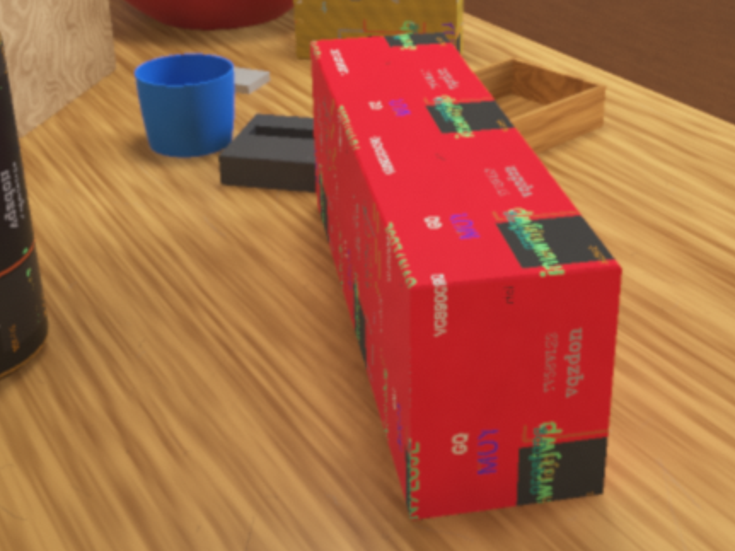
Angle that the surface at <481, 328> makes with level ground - 90 degrees
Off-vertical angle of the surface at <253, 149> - 89 degrees
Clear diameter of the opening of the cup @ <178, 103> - 4.8 centimeters
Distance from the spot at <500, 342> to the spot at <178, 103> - 30.2 centimeters
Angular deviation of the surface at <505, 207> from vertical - 90 degrees
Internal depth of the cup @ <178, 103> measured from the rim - 3.3 centimeters
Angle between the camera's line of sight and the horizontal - 29 degrees
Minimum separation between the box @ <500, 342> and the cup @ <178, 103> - 8.2 centimeters
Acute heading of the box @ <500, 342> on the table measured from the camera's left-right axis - 81 degrees
